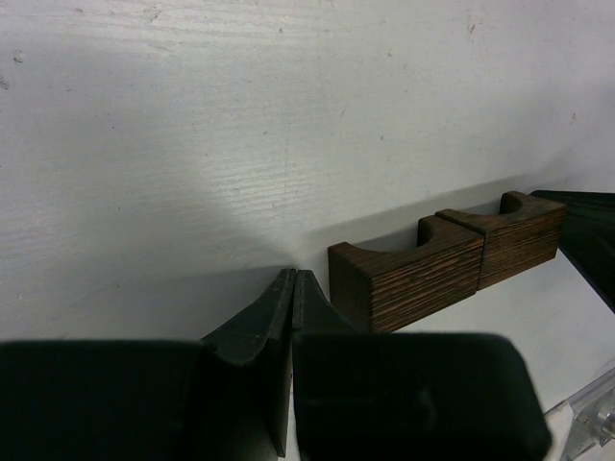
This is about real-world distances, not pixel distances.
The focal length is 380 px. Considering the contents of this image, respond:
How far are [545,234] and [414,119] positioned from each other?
8.8 centimetres

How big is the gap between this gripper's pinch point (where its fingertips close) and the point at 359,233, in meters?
0.041

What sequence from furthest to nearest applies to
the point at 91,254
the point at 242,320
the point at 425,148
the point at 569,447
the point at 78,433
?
the point at 569,447 > the point at 425,148 > the point at 91,254 > the point at 242,320 > the point at 78,433

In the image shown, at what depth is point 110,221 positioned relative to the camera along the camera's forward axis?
113 millimetres

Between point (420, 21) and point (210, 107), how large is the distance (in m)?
0.093

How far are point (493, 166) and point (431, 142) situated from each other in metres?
0.048

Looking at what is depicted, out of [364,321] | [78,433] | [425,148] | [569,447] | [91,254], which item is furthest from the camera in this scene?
[569,447]

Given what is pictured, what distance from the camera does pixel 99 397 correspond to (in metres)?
0.031

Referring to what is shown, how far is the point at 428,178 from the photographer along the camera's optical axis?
0.581ft

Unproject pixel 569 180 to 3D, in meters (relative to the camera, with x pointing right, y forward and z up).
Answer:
(0.162, 0.235, 0.034)

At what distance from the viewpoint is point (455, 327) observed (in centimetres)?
22.7

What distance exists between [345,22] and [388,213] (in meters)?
0.079

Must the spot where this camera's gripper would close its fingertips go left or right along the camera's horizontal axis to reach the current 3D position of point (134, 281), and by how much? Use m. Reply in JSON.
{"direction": "left", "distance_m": 0.051}

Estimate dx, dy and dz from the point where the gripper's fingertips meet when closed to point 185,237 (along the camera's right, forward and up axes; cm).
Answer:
(-3.5, -2.1, 2.3)

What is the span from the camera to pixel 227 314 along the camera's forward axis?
143mm

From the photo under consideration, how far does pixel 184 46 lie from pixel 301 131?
46 millimetres

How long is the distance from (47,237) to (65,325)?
0.029 meters

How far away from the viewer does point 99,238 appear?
0.373 feet

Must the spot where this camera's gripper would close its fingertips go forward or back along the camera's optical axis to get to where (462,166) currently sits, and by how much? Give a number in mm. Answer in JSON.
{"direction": "forward", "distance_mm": 38}

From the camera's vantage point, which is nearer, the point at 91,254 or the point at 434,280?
the point at 91,254

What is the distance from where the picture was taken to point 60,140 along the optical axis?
10.1 centimetres

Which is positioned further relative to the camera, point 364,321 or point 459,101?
point 459,101

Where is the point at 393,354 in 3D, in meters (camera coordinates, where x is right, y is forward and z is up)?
(0.007, 0.033, -0.011)

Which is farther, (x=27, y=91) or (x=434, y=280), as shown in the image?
(x=434, y=280)

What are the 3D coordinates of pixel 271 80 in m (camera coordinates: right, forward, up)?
(-0.014, 0.125, 0.051)

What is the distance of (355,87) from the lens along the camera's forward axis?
0.141 metres

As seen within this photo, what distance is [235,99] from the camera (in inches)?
4.76
